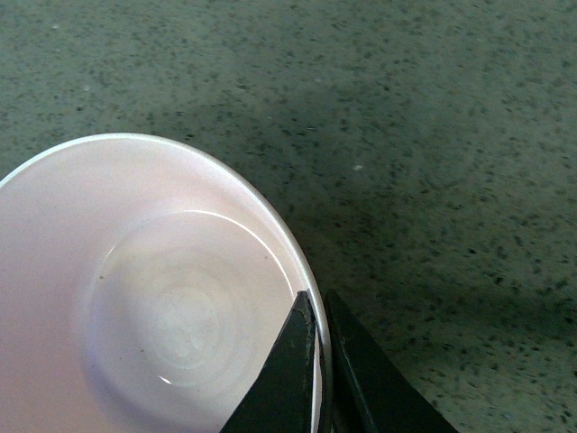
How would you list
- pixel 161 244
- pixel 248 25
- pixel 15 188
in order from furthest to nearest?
pixel 248 25 → pixel 161 244 → pixel 15 188

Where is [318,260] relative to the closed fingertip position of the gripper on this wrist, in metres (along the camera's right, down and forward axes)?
(0.003, -0.008, 0.034)

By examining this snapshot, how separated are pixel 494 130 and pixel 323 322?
98mm

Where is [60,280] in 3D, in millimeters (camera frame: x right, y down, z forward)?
(-87, 23, 136)

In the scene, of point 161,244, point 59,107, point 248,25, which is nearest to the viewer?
point 161,244

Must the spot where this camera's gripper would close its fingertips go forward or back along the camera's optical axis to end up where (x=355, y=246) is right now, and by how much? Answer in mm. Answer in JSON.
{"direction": "forward", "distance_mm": 32}

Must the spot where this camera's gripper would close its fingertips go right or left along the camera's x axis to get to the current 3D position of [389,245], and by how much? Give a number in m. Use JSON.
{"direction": "right", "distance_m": 0.028}

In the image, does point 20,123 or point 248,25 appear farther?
point 20,123

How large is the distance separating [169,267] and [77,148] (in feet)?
0.175

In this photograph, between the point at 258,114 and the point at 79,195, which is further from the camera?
the point at 258,114

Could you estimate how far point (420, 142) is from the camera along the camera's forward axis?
0.134m

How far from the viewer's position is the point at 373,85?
145 millimetres

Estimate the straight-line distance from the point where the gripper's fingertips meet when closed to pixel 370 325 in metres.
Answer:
0.035

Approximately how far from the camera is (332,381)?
80 mm

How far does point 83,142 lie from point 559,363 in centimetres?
15.5

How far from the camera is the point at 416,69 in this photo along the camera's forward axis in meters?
0.142

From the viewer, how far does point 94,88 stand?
18.7cm

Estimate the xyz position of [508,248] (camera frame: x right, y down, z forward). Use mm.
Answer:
(73, 9, 119)

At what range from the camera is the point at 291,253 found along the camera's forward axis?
8.3 cm

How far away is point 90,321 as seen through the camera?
141 mm

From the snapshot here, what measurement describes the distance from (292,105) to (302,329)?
0.102m

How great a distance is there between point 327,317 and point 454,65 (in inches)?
4.43

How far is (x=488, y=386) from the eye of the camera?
11.2cm

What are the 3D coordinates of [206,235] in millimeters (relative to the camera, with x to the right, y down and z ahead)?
(-31, 6, 133)

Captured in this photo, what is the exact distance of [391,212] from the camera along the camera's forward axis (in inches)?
5.18

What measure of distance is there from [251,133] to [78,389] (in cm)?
12.1

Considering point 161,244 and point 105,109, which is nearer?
point 161,244
